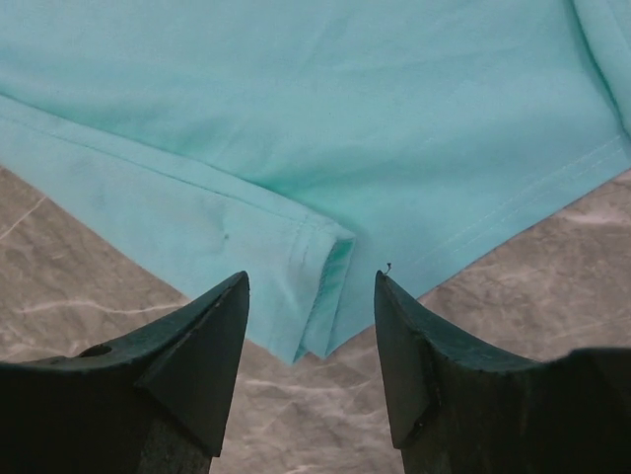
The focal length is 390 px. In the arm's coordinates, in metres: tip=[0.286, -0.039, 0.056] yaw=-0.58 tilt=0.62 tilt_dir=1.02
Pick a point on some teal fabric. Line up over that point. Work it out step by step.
Teal fabric: at (306, 145)
Where the gripper would land: (313, 263)
Offset right in the picture ≈ -0.005 m
Offset up in the picture ≈ 0.051 m
Picture right, in the arm's axes = (cos(yaw), sin(yaw)) = (cos(-0.58), sin(-0.58)) = (0.836, -0.548)
Picture up, in the arm's axes = (-sin(yaw), cos(yaw)) = (0.548, 0.836)
Move = offset right * picture right + offset up * picture up = -0.005 * (0.836, -0.548) + 0.051 * (0.548, 0.836) = (0.024, 0.045) m
Target = tip + move = (0.286, -0.039) + (0.024, 0.045) = (0.310, 0.006) m
Distance to move = sqrt(0.024^2 + 0.045^2) = 0.051 m
Lined up before the move (within 0.02 m)? 0.051 >= 0.02, so no
